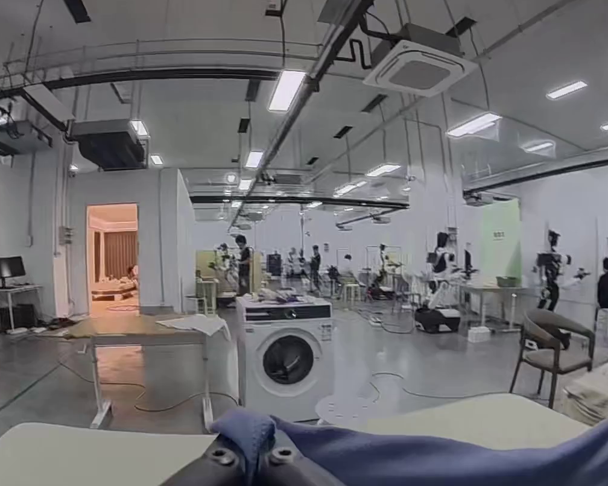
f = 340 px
the surface at (83, 277) depth (m) = 6.1
camera range to the surface at (415, 381) (m) = 3.0
the surface at (268, 321) depth (from camera) (m) = 2.2
camera range to the surface at (394, 67) (m) = 3.6
camera-to-surface at (43, 242) distance (m) = 5.2
